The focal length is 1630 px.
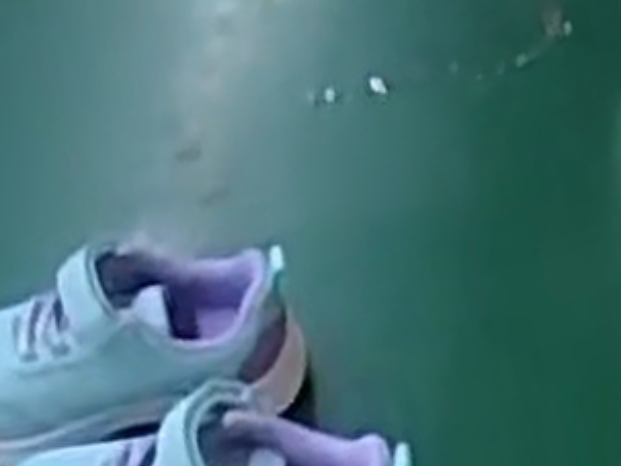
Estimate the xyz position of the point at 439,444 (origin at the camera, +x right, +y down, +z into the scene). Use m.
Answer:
(0.052, 0.085, 0.655)

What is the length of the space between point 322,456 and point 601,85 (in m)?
0.384

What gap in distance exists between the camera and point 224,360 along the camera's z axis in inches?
26.18

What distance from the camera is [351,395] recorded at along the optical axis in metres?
0.678

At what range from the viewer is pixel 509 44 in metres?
0.911

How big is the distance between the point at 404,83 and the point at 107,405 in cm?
29.0

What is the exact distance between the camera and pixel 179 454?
58.2 cm

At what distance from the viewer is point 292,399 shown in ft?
2.213

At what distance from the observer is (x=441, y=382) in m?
0.674

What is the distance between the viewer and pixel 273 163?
84.8cm

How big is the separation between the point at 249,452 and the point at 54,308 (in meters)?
0.110

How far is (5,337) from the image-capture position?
0.679 meters

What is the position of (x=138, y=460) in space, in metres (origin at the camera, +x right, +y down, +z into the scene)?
(-0.063, 0.084, 0.606)

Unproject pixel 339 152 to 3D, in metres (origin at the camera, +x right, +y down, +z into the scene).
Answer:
(0.015, -0.042, 0.870)

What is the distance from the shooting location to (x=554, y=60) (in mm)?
897
